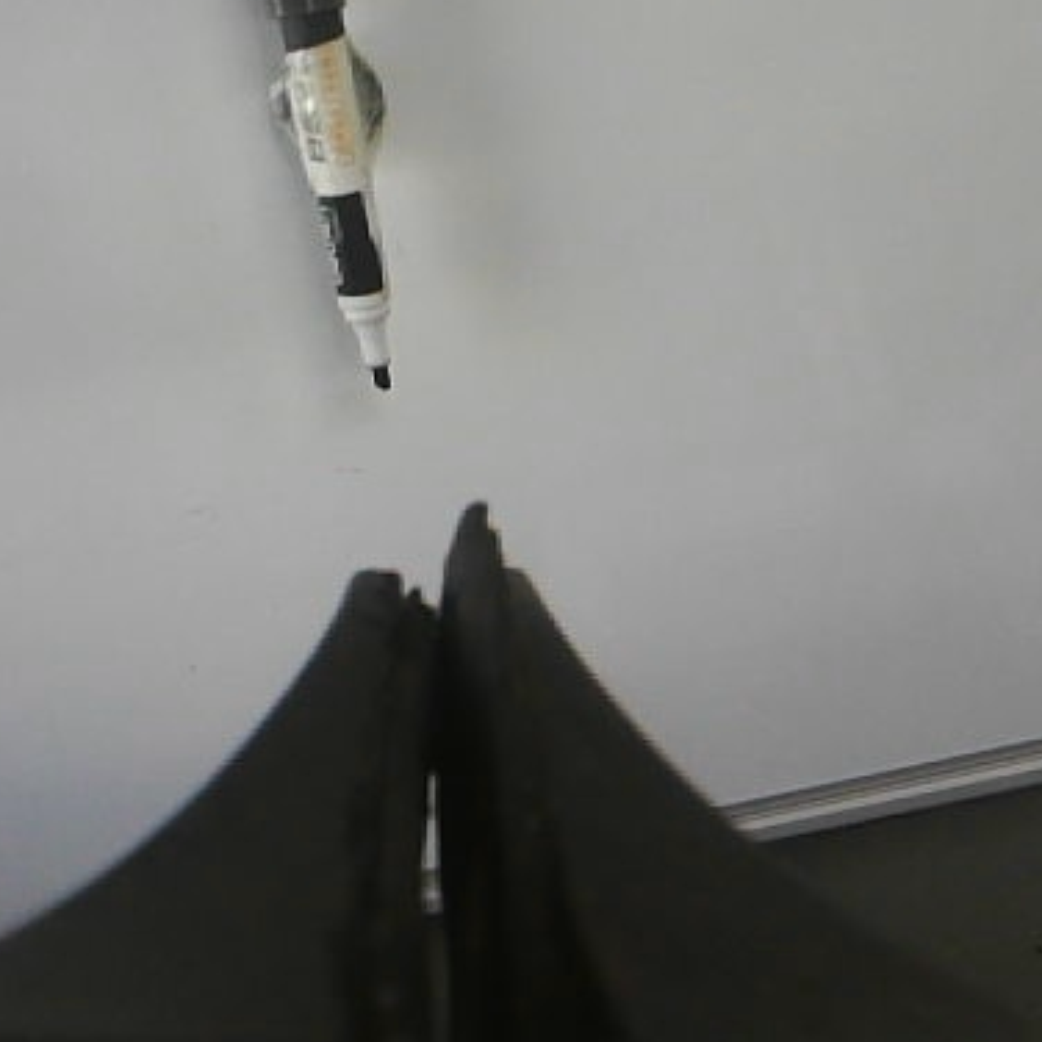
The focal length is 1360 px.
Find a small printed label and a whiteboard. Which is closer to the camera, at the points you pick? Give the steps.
Small printed label: at (322, 90), depth: about 34.3 cm
Whiteboard: at (852, 173), depth: about 39.0 cm
Comparison: 34.3 < 39.0
Answer: small printed label
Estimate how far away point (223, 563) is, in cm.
41.8
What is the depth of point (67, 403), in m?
0.394
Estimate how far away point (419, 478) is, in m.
0.413
